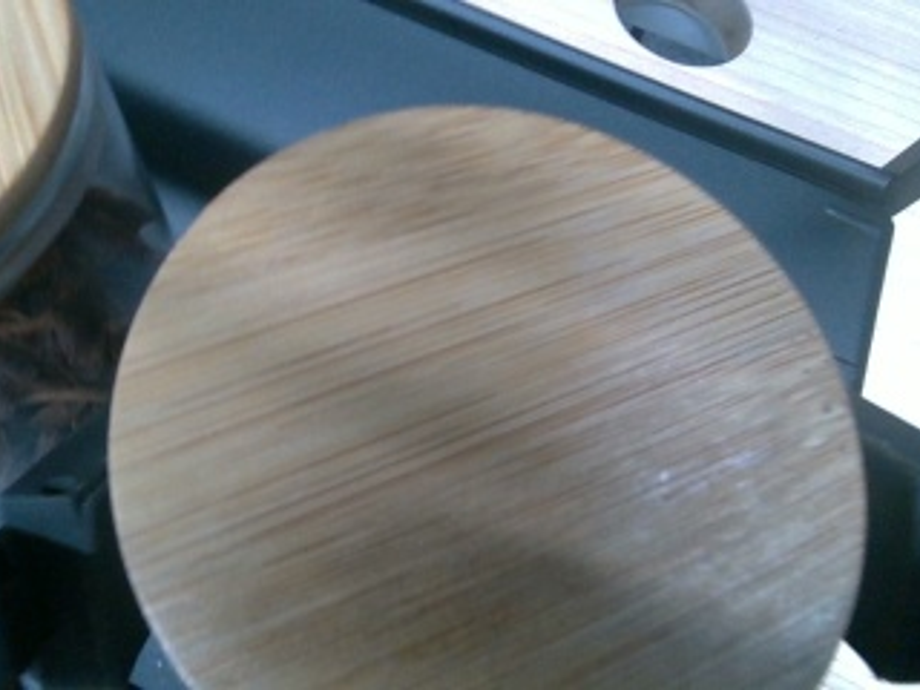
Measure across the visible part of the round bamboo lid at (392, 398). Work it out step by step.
Physical span ~ 6.6 cm
Edge pixels: (116, 398), (846, 398)
Span in pixels = 846 - 116 = 730 px
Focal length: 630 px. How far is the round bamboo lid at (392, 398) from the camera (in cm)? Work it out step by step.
Distance from the camera = focal length * physical span / span in pixels = 630 * 6.6 / 730 = 5.7 cm
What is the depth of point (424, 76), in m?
0.180
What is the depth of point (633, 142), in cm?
17.9
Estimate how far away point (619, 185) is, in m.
0.068
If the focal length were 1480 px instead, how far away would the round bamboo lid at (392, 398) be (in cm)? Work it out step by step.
Distance from the camera = focal length * physical span / span in pixels = 1480 * 6.6 / 730 = 13.4 cm
